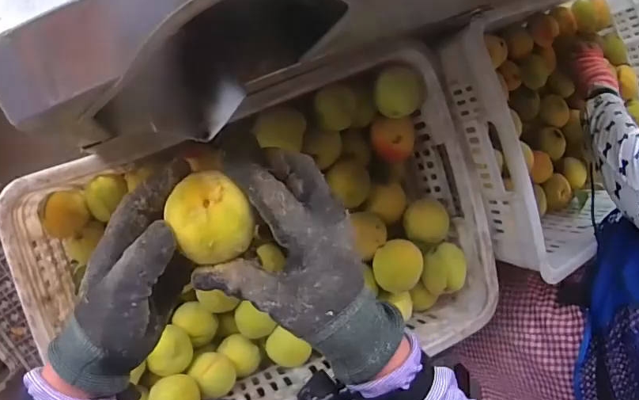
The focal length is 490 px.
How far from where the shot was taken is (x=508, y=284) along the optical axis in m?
0.779

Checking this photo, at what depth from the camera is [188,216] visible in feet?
0.928

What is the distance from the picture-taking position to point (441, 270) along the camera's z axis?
596mm

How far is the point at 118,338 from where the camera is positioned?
27.7 centimetres

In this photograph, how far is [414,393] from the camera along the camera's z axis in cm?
33.4

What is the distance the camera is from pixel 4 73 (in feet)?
0.556

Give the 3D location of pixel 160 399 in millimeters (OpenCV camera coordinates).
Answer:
(-167, 228, 497)

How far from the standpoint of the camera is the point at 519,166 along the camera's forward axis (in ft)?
1.951

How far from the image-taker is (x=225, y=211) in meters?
0.288

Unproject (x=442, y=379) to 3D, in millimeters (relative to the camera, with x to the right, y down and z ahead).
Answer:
(104, 133, 353)

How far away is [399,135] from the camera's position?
0.617 m
